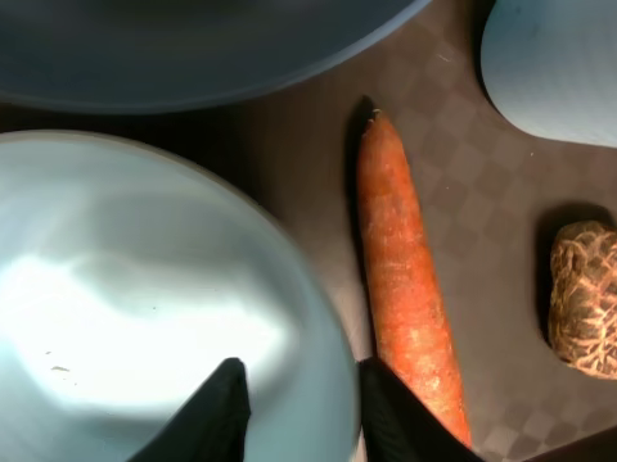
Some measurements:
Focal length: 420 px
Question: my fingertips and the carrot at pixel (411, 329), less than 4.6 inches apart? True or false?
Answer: True

